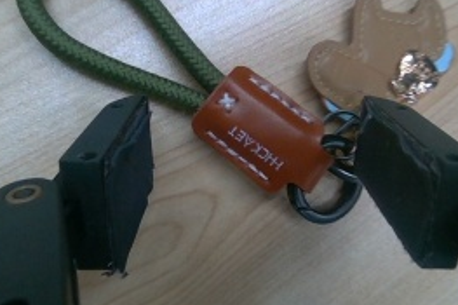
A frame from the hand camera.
Prompt: Relative to the orange tag, which way is the tan bear charm in the photo: right or left?
Response: right

Prompt: With an aperture of 5 cm, is the gripper wide enough for the orange tag? Return a boolean.
Response: true

Prompt: If the robot picked up the tan bear charm, which way would it have to carry it in the image to reach the orange tag, down or up?
Response: down

